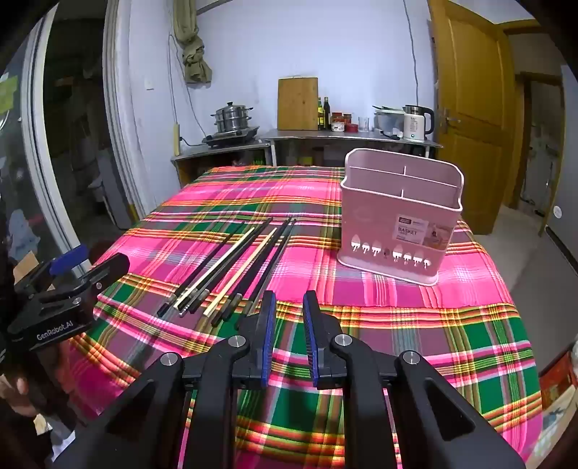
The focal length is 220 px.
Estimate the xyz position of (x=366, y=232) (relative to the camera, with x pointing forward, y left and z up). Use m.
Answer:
(0.256, -0.096, 0.012)

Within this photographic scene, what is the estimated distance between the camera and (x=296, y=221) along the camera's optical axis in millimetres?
394

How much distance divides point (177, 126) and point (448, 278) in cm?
166.6

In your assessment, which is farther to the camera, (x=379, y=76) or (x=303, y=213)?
(x=379, y=76)

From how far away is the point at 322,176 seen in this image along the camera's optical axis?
1.963 feet

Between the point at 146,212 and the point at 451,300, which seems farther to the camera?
the point at 146,212

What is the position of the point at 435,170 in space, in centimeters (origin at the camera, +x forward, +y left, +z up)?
(24.2, -20.1, 9.8)

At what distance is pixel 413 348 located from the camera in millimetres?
176

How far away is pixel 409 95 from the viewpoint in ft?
4.115

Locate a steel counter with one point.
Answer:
(354,139)

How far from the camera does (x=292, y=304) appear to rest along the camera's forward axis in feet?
0.797

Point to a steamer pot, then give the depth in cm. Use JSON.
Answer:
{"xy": [233, 117], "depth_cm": 131.8}

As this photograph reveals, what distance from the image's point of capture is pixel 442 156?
45.78 inches

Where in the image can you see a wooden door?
[470, 108]

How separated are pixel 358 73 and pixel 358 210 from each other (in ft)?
5.418

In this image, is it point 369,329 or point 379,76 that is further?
point 379,76

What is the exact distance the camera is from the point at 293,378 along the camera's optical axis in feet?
0.555

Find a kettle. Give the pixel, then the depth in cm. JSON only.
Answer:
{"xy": [415, 121], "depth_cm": 101.9}

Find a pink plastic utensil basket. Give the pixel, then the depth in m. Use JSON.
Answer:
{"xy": [397, 217], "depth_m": 0.222}

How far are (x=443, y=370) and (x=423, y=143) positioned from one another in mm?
1346

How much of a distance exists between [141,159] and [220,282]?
1.301 meters

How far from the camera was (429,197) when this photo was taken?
0.227 metres
